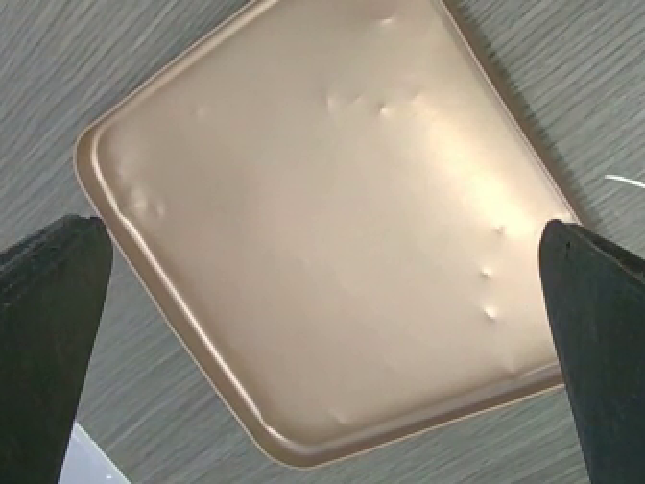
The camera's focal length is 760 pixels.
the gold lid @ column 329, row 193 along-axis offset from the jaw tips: 10 centimeters.
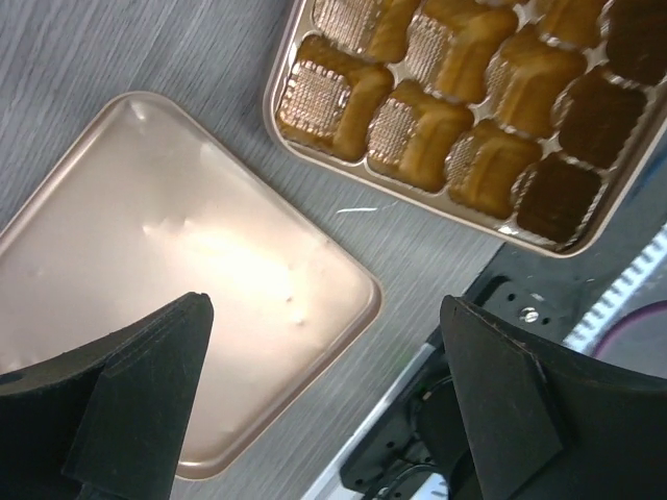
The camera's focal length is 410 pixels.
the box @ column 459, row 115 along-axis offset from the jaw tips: 12 centimeters.
